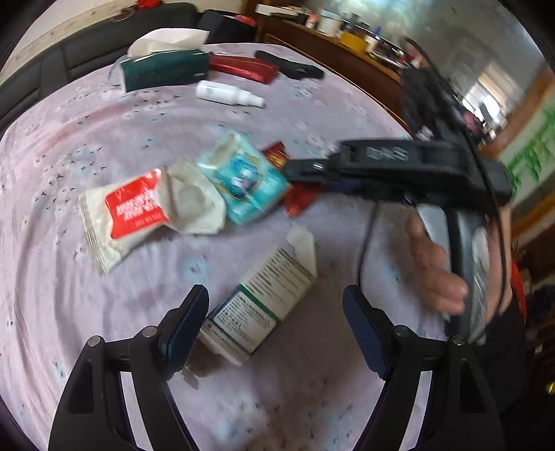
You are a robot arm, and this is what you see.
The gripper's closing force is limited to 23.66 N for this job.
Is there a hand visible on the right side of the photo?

Yes, part of a hand is visible on the right.

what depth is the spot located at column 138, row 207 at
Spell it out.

thirteen centimetres

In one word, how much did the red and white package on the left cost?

Unknown

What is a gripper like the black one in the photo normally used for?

It is used for grasping and picking up objects.

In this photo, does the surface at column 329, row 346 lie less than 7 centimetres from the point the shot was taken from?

no

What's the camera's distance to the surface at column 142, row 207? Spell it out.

thirteen centimetres

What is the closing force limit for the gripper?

23.66 N

